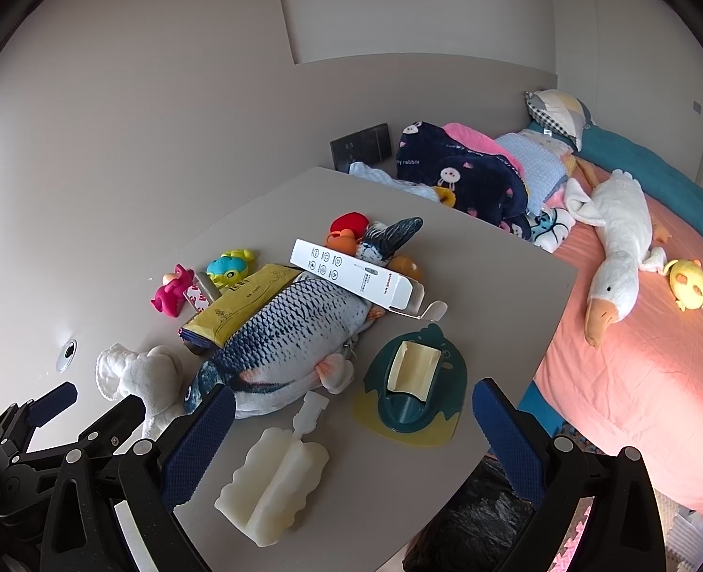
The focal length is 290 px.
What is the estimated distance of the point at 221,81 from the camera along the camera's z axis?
1.081 feet

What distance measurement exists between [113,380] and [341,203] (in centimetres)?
37.5

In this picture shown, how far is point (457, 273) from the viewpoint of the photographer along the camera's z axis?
287mm

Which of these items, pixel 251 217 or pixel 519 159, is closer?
pixel 251 217

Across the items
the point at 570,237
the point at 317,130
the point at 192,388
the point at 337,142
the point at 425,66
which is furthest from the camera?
the point at 570,237

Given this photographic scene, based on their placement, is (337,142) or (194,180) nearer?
(194,180)

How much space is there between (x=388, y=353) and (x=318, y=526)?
0.149 metres

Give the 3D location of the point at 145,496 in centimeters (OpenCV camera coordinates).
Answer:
(-4.9, 4.8, 4.1)

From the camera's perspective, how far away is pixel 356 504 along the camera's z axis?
153 millimetres

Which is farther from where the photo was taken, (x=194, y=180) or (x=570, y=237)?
(x=570, y=237)

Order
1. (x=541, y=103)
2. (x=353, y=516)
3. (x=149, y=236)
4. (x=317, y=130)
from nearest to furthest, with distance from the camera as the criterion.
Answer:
1. (x=353, y=516)
2. (x=149, y=236)
3. (x=317, y=130)
4. (x=541, y=103)

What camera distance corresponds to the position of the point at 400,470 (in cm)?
16.7

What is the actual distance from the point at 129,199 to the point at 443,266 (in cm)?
44.5

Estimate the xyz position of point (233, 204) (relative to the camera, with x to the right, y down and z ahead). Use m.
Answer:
(-0.206, -0.144, 0.464)

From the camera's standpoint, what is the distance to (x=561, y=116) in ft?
3.501

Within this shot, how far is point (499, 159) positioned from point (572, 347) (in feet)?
1.649

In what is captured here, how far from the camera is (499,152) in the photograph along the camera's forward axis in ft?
1.803

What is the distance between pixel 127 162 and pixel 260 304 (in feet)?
1.032

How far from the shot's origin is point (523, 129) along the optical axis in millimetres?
1285

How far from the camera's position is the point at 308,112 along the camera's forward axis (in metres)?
0.469

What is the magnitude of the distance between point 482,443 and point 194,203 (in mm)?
494

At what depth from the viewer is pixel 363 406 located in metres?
0.205

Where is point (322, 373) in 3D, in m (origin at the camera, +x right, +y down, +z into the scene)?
(-0.020, 0.059, 0.190)
